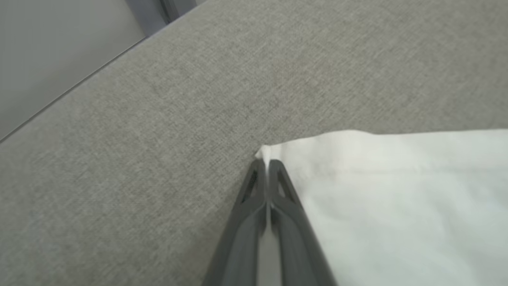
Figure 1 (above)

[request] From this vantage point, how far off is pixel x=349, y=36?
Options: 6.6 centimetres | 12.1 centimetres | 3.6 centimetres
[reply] 12.1 centimetres
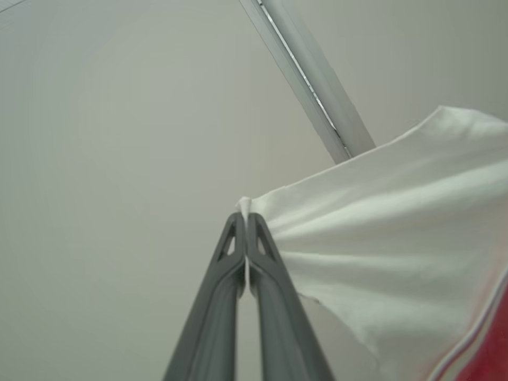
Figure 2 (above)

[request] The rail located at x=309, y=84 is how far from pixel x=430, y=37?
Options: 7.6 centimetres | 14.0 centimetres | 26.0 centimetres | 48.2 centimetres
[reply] 26.0 centimetres
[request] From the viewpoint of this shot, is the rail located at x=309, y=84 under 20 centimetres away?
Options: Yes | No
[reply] No
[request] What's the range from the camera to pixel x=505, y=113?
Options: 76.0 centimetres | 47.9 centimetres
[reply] 47.9 centimetres
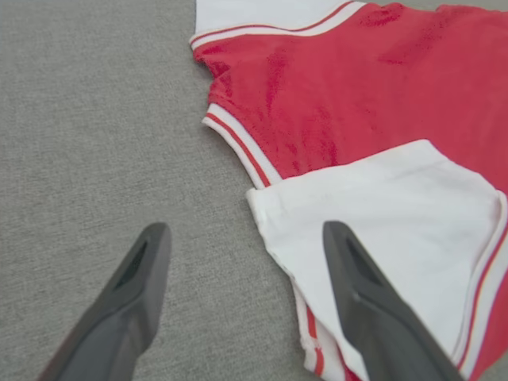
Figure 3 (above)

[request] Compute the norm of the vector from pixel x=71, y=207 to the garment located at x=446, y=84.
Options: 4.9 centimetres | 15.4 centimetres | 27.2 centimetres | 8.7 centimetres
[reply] 27.2 centimetres
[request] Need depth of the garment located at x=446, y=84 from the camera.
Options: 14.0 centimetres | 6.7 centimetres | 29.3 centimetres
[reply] 29.3 centimetres
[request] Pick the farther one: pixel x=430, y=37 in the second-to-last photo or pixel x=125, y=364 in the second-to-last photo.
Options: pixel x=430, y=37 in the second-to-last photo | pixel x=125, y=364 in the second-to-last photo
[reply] pixel x=430, y=37 in the second-to-last photo
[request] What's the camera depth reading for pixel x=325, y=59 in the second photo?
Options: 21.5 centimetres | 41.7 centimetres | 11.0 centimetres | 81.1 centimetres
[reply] 41.7 centimetres
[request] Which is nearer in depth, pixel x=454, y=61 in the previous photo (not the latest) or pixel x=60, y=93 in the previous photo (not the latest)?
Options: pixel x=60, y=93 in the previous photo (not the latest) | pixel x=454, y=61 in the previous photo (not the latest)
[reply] pixel x=60, y=93 in the previous photo (not the latest)
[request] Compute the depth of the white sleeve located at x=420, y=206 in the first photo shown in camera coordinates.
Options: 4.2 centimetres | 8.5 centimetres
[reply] 8.5 centimetres
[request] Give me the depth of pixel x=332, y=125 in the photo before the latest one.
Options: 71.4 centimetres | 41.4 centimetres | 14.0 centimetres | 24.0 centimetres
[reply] 41.4 centimetres
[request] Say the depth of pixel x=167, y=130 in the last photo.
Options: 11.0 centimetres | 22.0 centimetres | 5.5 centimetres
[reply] 22.0 centimetres
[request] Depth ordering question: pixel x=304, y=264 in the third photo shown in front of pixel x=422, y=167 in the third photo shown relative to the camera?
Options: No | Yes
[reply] Yes
